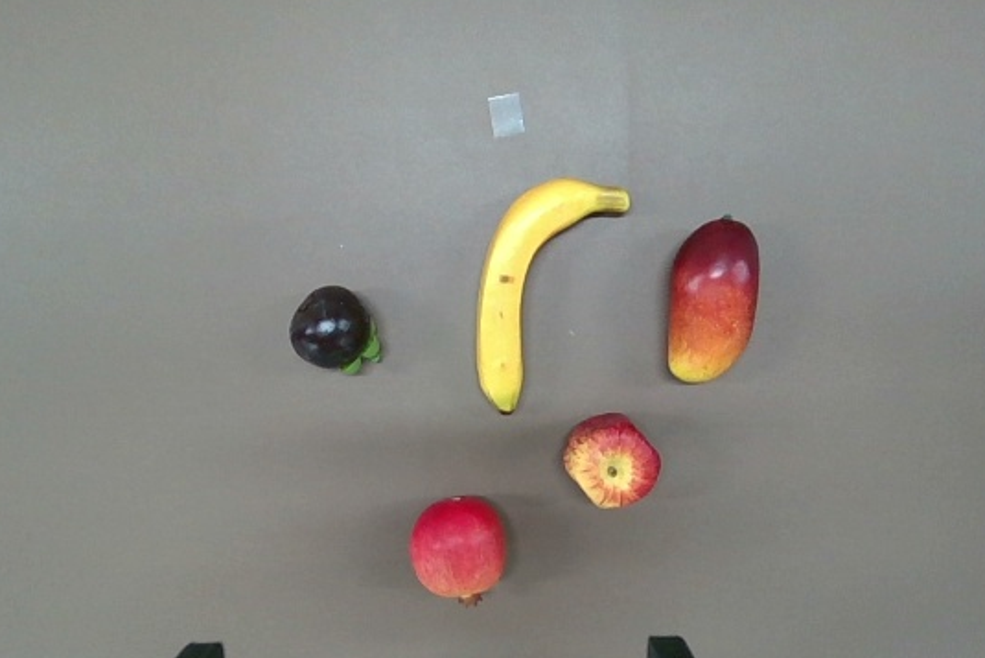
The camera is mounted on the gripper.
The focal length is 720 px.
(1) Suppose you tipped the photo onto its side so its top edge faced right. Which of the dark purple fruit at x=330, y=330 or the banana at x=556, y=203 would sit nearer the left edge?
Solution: the dark purple fruit
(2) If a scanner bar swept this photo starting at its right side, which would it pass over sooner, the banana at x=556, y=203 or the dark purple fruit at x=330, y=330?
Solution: the banana
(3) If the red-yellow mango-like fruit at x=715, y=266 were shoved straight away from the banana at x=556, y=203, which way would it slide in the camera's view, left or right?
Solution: right
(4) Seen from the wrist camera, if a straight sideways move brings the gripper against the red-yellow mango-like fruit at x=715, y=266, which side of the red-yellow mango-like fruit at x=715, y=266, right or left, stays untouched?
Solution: right
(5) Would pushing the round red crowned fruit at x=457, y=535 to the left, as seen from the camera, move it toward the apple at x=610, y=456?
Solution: no
